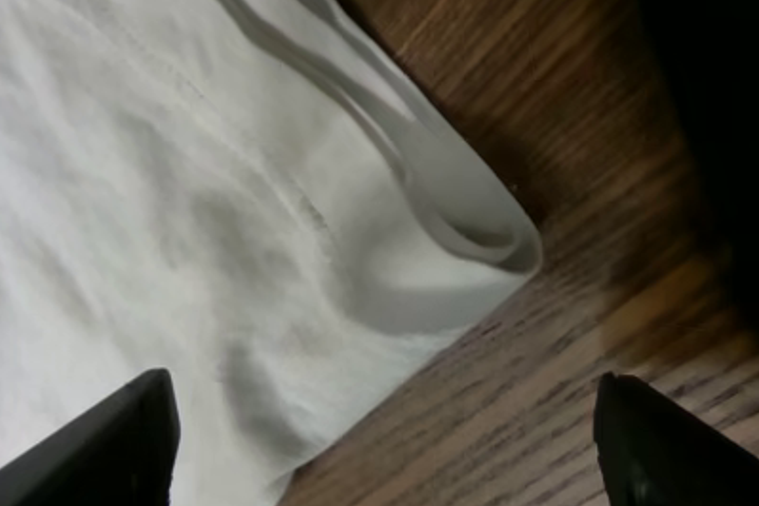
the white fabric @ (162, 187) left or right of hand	Left
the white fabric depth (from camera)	13.5 cm
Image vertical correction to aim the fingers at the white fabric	Up
